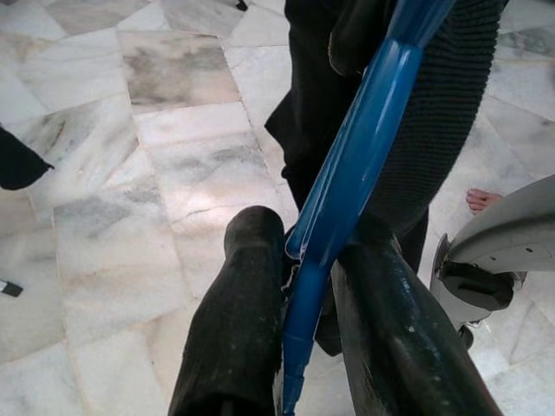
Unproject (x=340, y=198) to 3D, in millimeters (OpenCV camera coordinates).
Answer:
(12, -2, 76)

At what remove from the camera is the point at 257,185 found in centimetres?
90.6

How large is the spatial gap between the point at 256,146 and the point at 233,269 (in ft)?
2.99

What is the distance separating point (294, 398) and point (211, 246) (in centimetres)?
76.6

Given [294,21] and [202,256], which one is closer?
[294,21]

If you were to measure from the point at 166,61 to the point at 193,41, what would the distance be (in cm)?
11.7

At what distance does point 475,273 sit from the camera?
380 millimetres

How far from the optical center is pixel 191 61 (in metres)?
1.09

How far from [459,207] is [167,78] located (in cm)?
90.2

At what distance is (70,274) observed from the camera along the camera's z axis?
0.81 meters

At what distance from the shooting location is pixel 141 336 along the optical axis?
74.9 cm

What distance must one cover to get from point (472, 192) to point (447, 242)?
1.705ft

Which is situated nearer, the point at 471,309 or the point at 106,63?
the point at 471,309

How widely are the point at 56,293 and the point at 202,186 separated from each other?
0.41 metres

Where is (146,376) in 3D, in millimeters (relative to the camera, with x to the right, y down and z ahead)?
(-279, 343, 715)

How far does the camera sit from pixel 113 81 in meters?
1.06

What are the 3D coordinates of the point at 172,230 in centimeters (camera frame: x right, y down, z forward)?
(-26.9, 5.3, 85.6)

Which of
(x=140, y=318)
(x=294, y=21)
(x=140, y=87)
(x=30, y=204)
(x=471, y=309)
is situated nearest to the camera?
(x=294, y=21)

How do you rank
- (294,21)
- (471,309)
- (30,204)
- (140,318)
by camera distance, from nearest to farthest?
(294,21)
(471,309)
(140,318)
(30,204)

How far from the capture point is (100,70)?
42.56 inches

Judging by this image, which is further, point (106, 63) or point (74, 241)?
point (106, 63)

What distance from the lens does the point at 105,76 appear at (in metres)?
1.07

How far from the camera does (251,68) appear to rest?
108.3 cm
